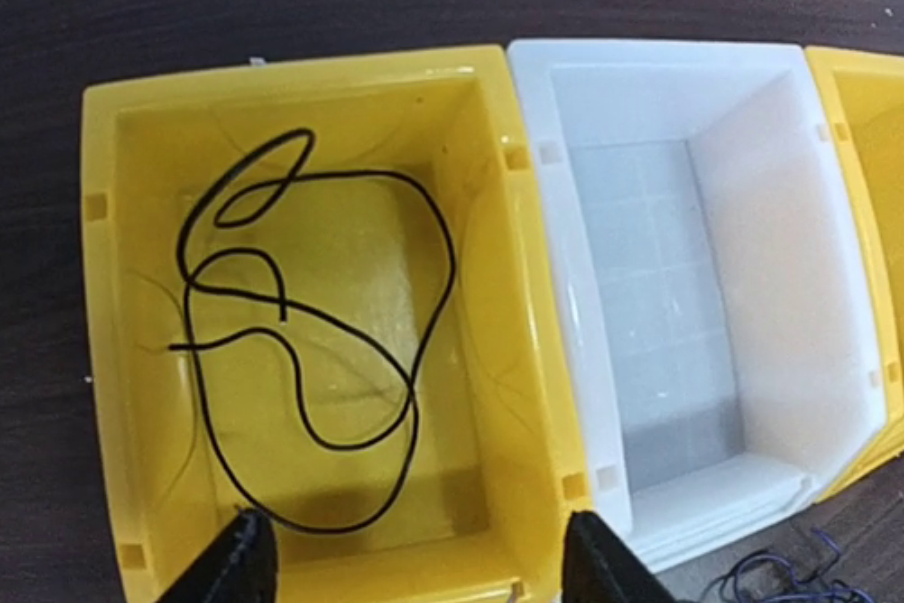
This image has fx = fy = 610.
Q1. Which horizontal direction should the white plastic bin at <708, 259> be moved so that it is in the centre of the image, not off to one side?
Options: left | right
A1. left

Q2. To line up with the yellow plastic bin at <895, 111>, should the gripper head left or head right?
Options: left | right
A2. right

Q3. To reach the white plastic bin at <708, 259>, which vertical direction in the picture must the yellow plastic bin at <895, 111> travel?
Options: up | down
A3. down

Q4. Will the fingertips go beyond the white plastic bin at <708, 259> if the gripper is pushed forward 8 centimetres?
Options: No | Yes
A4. No

